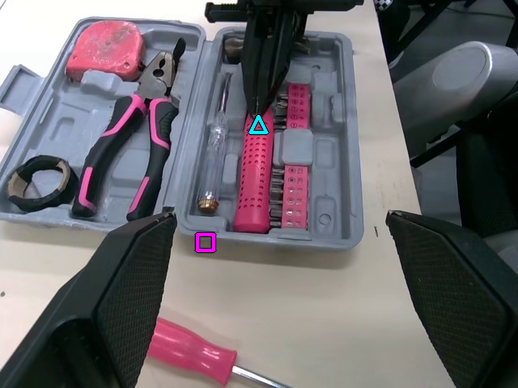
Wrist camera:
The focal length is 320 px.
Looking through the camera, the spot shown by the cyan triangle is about 24 cm away.
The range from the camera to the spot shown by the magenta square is 21 cm.
